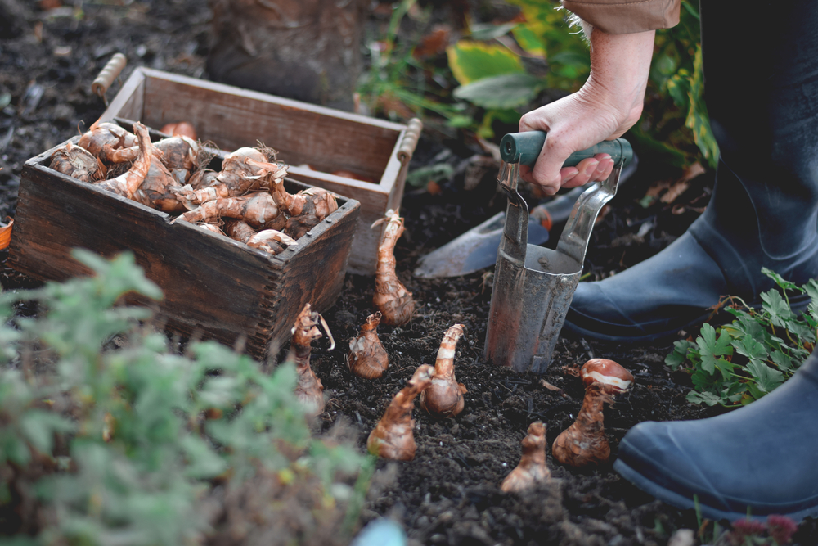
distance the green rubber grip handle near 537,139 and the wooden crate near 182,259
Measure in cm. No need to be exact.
33
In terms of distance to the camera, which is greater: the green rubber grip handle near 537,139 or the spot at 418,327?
spot at 418,327
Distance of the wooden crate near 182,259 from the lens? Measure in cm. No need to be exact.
70
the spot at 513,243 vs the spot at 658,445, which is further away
spot at 513,243
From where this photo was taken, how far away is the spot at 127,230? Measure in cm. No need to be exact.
70
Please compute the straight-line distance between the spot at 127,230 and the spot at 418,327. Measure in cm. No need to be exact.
30
